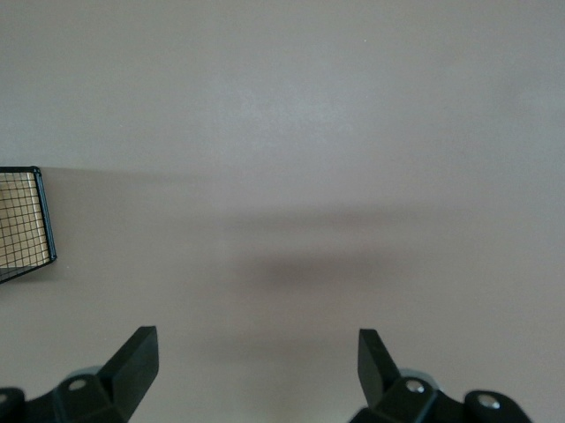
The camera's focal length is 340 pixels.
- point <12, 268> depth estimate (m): 0.513
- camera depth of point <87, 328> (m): 0.584
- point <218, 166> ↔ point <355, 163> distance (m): 0.211
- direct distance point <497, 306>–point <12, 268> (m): 0.763
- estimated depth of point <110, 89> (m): 0.519
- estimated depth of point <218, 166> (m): 0.532
